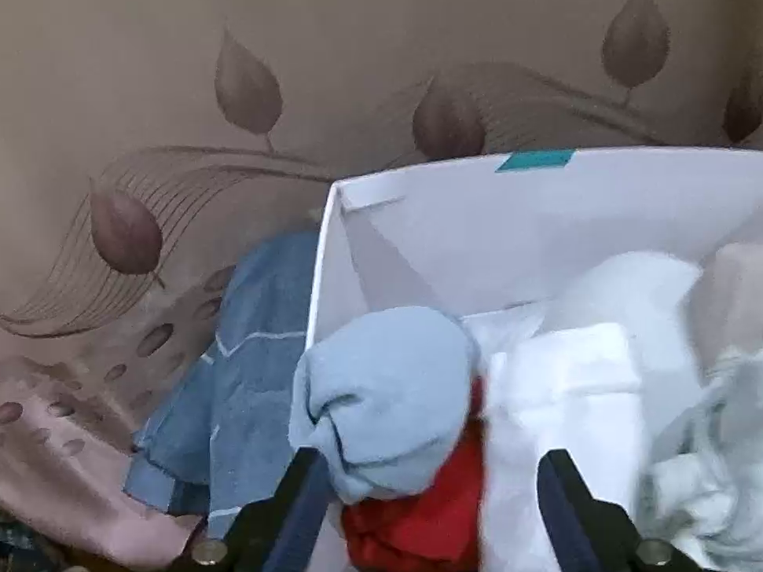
(1) how wide the light blue garment seen at (380, 397) is (centimetres)? Digits only.
Solution: 5.5
